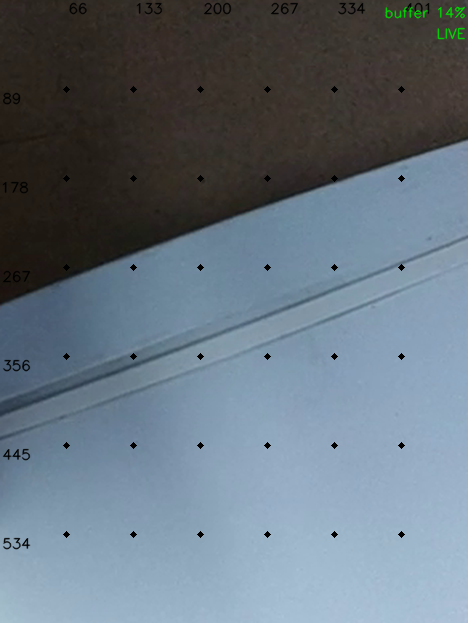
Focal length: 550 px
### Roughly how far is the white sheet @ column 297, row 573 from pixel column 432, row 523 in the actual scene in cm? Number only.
3.2

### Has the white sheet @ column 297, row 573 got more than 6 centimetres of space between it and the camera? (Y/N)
Y

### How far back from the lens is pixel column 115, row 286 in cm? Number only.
9.9

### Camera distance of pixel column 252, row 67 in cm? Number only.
10.2

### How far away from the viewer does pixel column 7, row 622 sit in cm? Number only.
9.8

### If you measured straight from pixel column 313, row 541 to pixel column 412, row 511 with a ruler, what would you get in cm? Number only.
2.3

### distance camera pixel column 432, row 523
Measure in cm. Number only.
11.2

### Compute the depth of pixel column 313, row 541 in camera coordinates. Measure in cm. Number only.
10.8

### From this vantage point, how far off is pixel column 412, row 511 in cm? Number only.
11.1

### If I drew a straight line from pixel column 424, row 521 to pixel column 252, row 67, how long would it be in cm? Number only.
10.3

